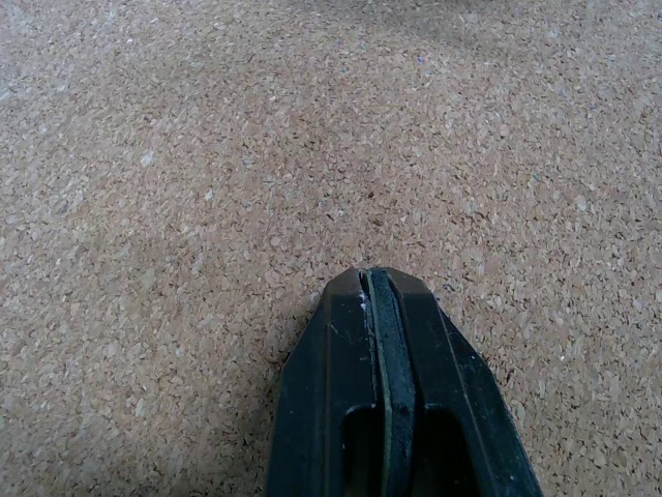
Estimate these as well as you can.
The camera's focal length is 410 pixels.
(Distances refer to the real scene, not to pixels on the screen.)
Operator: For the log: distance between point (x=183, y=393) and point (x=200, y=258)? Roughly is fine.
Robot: 3 cm
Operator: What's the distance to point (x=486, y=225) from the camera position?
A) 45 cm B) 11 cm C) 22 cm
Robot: B
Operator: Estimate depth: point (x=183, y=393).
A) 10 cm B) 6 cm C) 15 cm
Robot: A
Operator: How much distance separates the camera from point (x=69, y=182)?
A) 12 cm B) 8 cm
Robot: A
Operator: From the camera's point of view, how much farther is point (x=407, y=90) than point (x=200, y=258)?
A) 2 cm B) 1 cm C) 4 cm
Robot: A
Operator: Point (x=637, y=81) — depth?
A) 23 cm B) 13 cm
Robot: B
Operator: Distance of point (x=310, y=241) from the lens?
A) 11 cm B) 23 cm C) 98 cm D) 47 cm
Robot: A
